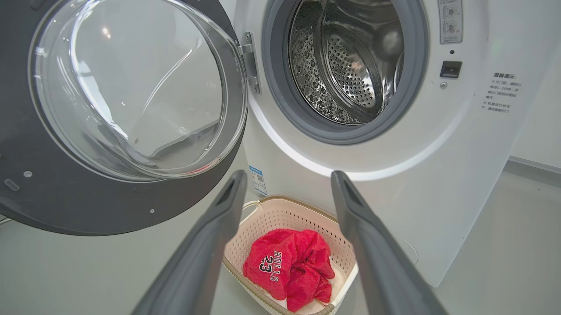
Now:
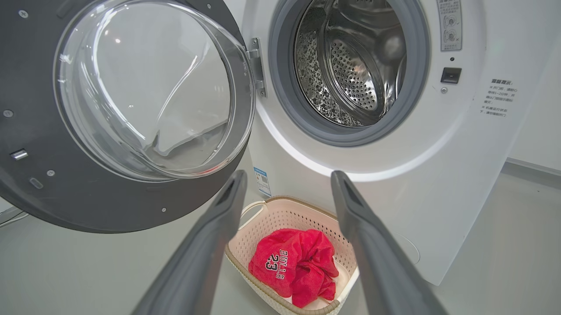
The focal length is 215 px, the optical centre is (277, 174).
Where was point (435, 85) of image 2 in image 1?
[434, 80]
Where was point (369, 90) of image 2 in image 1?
[367, 86]
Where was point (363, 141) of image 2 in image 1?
[360, 139]
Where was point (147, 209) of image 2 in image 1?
[134, 211]
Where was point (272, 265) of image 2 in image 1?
[266, 267]
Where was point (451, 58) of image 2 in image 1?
[451, 51]
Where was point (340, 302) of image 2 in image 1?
[335, 306]
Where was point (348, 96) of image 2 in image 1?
[345, 93]
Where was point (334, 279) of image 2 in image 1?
[330, 280]
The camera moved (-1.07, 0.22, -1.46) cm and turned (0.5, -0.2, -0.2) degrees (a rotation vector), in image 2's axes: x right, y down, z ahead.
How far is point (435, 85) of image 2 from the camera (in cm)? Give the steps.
In image 1: (434, 80)
Lens distortion: too large to triangulate
Depth ≈ 30.1 cm
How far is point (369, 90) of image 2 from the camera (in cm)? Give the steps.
In image 1: (367, 86)
Lens distortion: small
Corrected for the turn = (367, 86) rotated by (-0.5, 0.2, 0.2) degrees = (368, 88)
Shift in y = 88 − 90 = -2 px, too small to triangulate
Depth ≈ 68.7 cm
